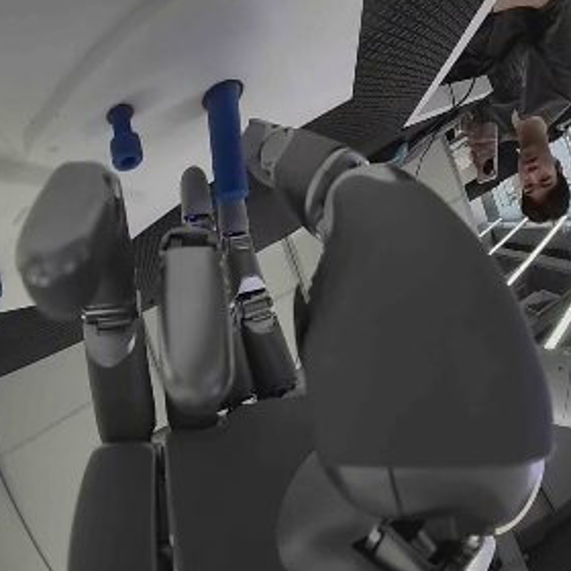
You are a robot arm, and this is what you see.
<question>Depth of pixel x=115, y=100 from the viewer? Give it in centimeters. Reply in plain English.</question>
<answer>The camera sees pixel x=115, y=100 at a depth of 9.0 cm.</answer>
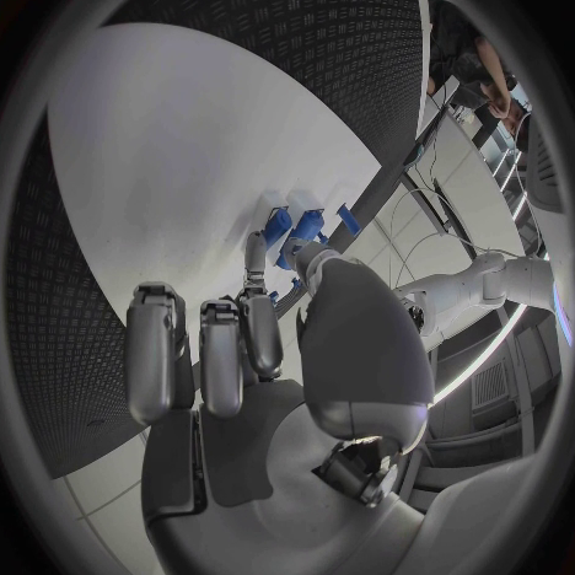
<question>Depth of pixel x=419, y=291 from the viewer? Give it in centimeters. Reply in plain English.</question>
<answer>The camera sees pixel x=419, y=291 at a depth of 29.3 cm.</answer>
